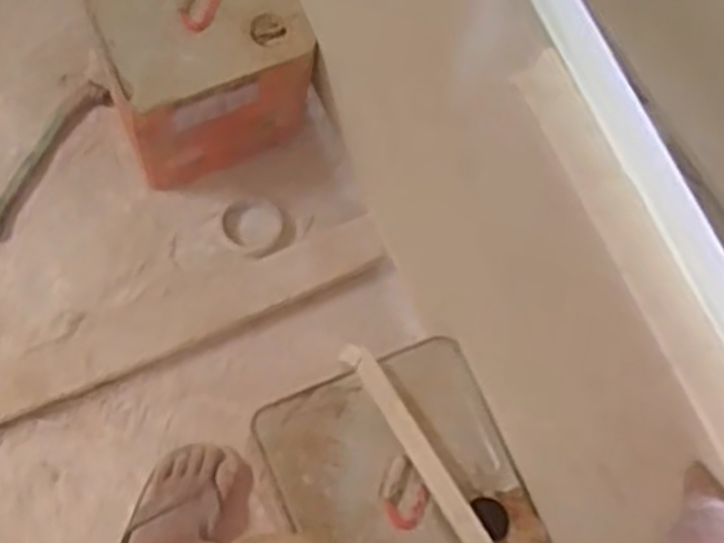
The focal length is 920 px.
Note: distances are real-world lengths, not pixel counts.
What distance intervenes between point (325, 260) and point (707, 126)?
21.47 inches

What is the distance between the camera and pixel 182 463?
111.7 cm

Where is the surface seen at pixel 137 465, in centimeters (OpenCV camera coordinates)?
(-28.3, 24.5, 114.5)

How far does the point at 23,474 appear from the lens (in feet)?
3.664

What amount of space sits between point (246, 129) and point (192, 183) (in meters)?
0.123

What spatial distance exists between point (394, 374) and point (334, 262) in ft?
0.927

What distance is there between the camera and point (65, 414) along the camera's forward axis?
113.3 cm

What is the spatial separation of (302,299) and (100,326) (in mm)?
266

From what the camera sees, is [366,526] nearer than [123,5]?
Yes

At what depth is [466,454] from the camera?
38.06 inches

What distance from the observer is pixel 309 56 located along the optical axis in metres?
1.075

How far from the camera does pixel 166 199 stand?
1246mm

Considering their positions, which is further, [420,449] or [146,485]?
[146,485]

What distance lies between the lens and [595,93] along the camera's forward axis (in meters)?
0.401

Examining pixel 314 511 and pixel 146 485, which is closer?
pixel 314 511

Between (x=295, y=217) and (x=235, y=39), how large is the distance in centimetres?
27.9

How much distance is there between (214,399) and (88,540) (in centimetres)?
23.2

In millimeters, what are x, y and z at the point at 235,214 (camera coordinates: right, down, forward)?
(-172, -77, 1245)

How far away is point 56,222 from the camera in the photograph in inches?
47.60

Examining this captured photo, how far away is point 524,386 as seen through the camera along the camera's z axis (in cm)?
122.5

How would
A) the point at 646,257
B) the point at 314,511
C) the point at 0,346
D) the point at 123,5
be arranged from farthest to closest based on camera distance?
the point at 0,346, the point at 123,5, the point at 314,511, the point at 646,257

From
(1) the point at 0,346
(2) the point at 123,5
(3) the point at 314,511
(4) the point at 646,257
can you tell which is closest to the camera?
(4) the point at 646,257

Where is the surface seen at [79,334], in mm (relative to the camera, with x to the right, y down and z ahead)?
(-368, 83, 1166)
